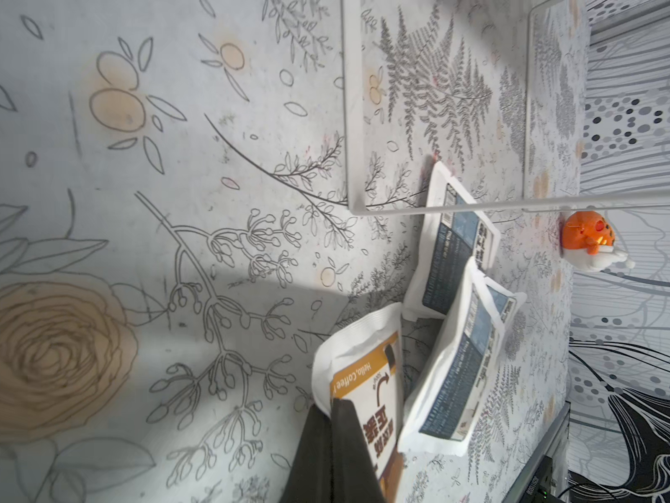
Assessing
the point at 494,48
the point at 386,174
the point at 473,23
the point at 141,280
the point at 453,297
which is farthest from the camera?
the point at 494,48

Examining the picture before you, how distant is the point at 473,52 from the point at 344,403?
0.861 feet

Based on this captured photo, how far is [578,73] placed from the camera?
50.9 cm

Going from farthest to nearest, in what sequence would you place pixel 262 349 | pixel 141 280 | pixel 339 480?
pixel 262 349
pixel 141 280
pixel 339 480

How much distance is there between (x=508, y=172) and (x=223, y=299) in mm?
306

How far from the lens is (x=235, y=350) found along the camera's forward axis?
106 millimetres

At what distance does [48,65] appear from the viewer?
6.9cm

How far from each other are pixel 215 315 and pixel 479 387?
17.8cm

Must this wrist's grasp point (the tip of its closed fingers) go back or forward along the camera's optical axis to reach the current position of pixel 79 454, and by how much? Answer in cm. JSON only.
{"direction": "back", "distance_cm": 1.9}

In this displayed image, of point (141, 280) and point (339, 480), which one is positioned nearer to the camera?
point (339, 480)

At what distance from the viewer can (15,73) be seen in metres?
0.065

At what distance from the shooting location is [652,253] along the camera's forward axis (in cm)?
56.0

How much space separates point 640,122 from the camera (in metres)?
0.570

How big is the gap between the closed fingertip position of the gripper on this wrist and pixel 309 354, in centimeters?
3.7

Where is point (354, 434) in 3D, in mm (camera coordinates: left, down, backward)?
(-5, 45, -75)

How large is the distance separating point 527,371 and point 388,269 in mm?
348

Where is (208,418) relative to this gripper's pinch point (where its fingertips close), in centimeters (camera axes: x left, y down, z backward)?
(4.3, 0.5, -0.5)

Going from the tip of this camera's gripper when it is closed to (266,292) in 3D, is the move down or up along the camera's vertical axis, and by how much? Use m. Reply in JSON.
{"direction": "up", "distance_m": 0.035}

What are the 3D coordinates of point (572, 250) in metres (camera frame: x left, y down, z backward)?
(-0.383, -0.002, -0.469)

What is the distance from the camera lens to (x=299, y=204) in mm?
122

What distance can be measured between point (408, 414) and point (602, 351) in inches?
28.26

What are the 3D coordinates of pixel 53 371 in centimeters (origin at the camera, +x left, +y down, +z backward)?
(7.4, 2.9, -7.2)

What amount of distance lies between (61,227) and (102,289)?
1.8 cm

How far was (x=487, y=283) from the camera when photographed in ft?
0.615

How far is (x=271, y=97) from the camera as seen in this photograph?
111 millimetres

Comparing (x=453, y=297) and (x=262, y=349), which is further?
(x=453, y=297)

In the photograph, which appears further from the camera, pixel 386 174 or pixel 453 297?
pixel 453 297
